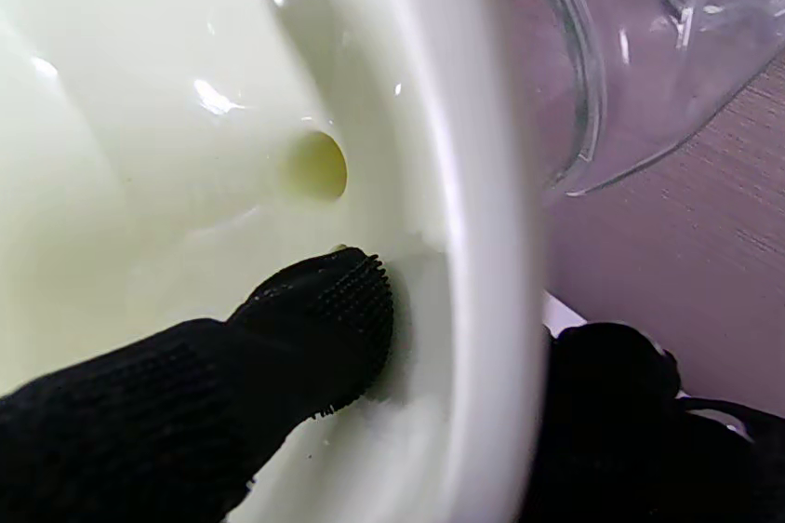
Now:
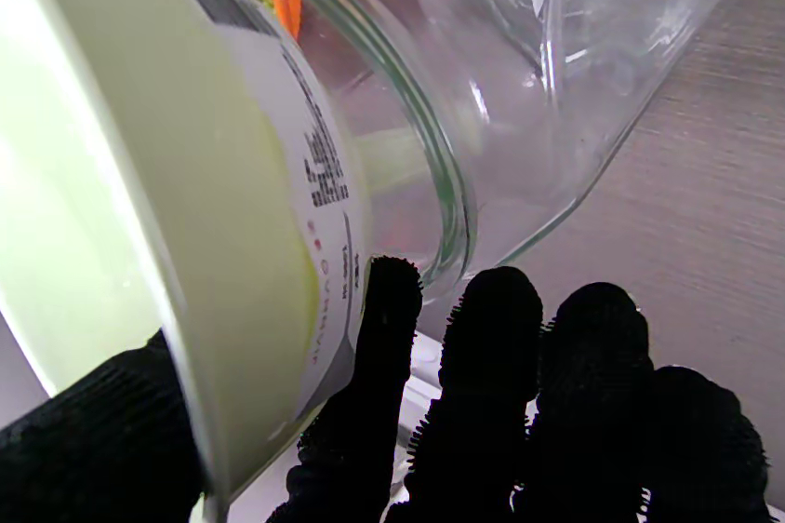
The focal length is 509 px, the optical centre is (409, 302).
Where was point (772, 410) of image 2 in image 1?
out of view
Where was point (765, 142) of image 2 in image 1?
out of view
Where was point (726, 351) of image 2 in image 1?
[777, 312]
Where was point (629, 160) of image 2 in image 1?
[733, 117]
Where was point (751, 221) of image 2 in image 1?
out of view
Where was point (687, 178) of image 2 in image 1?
[784, 143]
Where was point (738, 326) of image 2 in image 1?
out of view
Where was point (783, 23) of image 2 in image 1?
out of view
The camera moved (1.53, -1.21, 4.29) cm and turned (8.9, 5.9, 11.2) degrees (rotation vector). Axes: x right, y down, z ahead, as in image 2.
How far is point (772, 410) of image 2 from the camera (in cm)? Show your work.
In image 1: out of view, so can't triangulate
Depth ~ 28.4 cm
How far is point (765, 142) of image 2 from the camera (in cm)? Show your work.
In image 1: out of view, so can't triangulate
Depth ~ 18.6 cm
